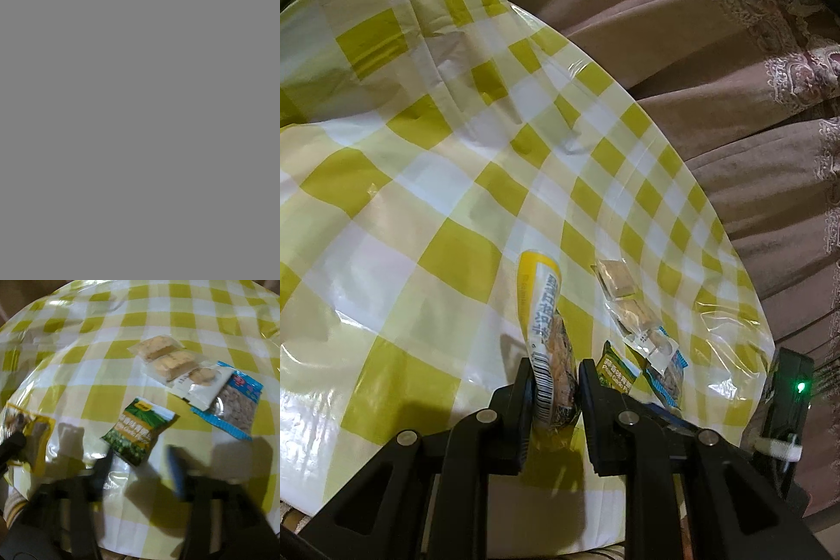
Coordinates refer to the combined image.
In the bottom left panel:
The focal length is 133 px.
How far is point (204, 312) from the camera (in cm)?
22.1
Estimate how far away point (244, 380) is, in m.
0.14
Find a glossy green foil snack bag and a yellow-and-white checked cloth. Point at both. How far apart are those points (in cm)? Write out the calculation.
Glossy green foil snack bag: at (139, 430), depth ≈ 13.4 cm
Yellow-and-white checked cloth: at (100, 362), depth ≈ 21.2 cm
Offset in the image plane ≈ 12.8 cm
Depth offset = 21.2 − 13.4 = 7.8 cm
Distance = √(offset in the image plane² + depth offset²) = √(12.8² + 7.8²) = 15.0 cm
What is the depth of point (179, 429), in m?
0.14
